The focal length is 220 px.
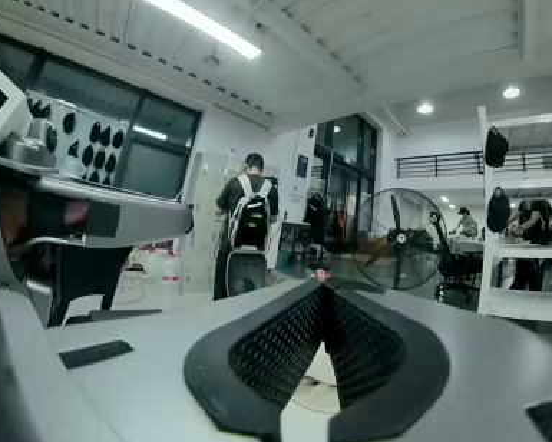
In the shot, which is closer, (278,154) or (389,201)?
(389,201)

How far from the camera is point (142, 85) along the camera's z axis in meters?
2.603

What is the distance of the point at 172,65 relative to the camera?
2.472 meters

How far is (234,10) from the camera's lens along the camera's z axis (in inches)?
57.10

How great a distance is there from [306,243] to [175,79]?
3559 millimetres

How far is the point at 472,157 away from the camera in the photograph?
487.9cm

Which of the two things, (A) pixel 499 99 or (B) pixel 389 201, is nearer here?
(B) pixel 389 201

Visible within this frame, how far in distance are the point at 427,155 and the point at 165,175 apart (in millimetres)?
7635

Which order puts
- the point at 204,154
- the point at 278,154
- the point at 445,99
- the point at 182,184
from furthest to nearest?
1. the point at 445,99
2. the point at 278,154
3. the point at 182,184
4. the point at 204,154

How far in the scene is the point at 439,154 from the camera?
225.63 inches

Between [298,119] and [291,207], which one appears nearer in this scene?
[298,119]

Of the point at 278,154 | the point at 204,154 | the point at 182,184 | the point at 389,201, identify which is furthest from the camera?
the point at 278,154

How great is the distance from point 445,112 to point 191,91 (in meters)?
7.406

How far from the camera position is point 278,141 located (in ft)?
12.759

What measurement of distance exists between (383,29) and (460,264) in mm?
2793

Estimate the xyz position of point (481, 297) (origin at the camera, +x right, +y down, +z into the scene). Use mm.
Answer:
(1176, 539, 946)

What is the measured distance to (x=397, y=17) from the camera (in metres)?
1.112

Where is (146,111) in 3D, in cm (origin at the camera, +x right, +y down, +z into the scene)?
(-197.8, -149.7, 281.3)

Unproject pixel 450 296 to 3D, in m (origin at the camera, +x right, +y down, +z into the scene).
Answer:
(2.103, 1.066, 2.177)

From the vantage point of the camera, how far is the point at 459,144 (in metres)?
5.149

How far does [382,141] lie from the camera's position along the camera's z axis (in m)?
6.538

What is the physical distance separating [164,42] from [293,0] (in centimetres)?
171.7

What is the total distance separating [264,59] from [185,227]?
269.6cm
